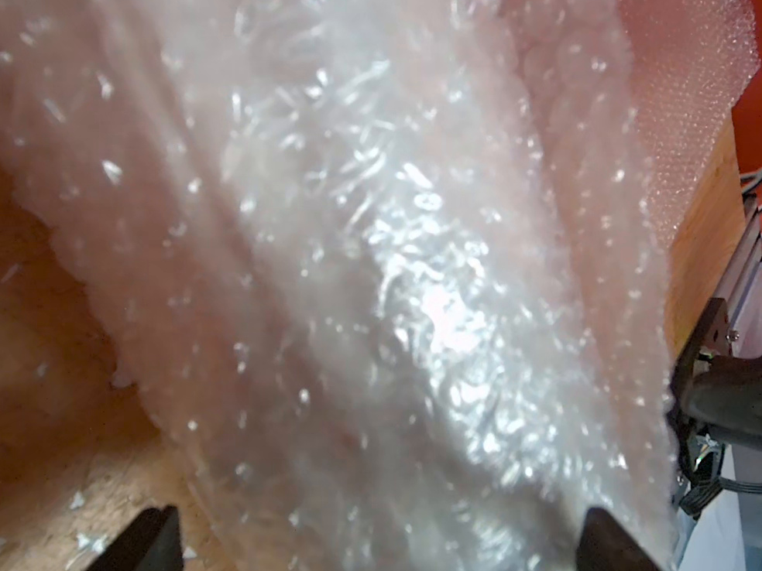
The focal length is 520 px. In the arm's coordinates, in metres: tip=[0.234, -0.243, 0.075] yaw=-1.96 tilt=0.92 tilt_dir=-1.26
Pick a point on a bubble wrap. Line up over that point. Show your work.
Bubble wrap: pixel (286, 52)
Where the gripper would land: (223, 459)
Error right in the picture ≈ -0.032 m, after correcting for the viewing angle (in raw pixels, the point is right of the landing spot)
Error up in the picture ≈ 0.071 m
Picture right, in the arm's axes = (cos(yaw), sin(yaw)) = (cos(-1.96), sin(-1.96)) = (-0.379, -0.925)
Picture up, in the arm's axes = (-sin(yaw), cos(yaw)) = (0.925, -0.379)
Move = error right · picture right + error up · picture up = -0.032 · (-0.379, -0.925) + 0.071 · (0.925, -0.379) = (0.078, 0.003) m
New position = tip + move = (0.234, -0.243) + (0.078, 0.003) = (0.312, -0.240) m
Distance to move = √(0.078² + 0.003²) = 0.078 m
Lined up already (within 0.02 m)? 0.078 ≥ 0.02, so no
